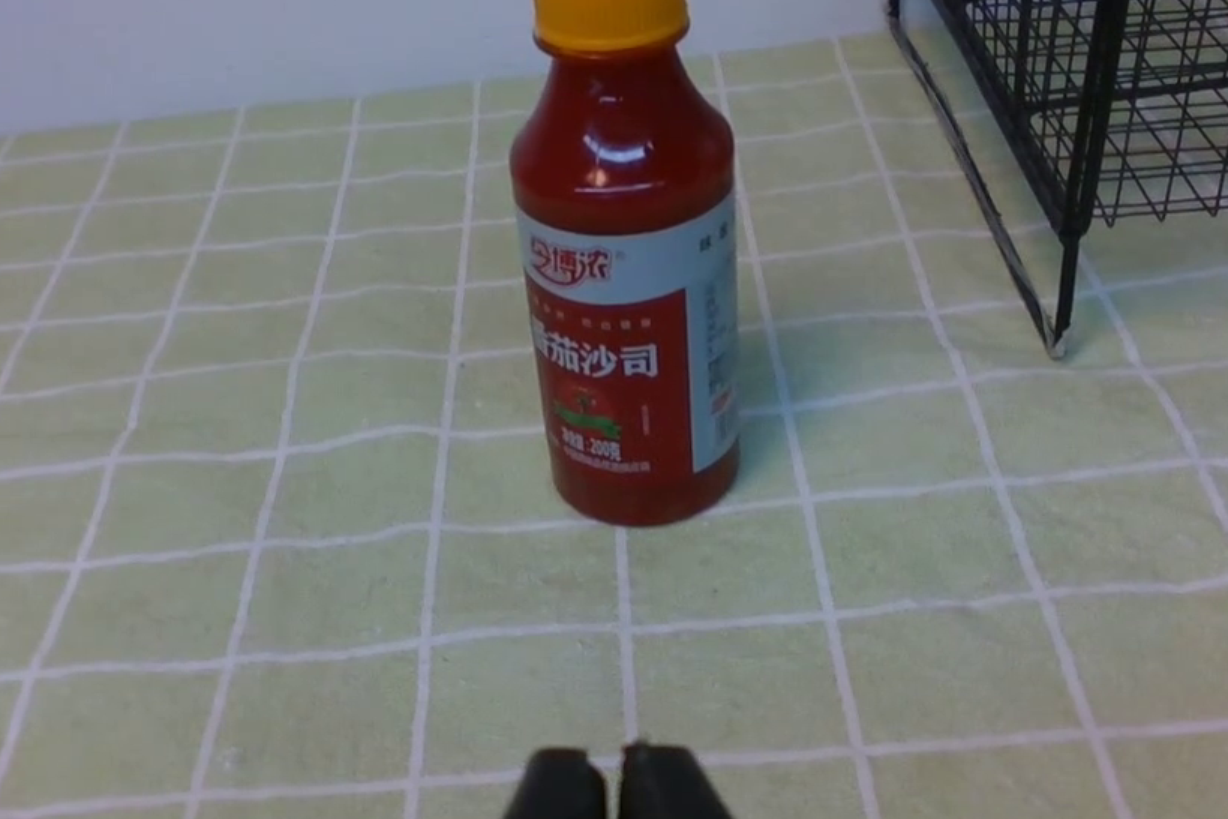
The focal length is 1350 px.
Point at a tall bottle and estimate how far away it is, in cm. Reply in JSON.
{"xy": [624, 144], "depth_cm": 28.6}
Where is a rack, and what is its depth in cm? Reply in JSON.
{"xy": [1210, 81], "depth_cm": 47.5}
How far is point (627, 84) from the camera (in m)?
0.282
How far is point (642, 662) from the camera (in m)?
0.315
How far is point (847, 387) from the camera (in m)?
0.384
